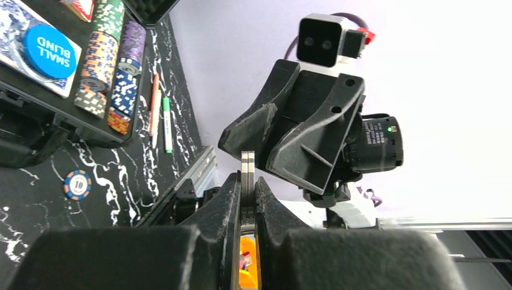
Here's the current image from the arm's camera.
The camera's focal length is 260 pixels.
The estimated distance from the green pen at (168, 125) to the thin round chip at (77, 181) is 25.6 centimeters.
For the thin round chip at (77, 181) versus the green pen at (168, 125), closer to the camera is the thin round chip.
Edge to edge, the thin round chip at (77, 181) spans 3.6 centimeters.
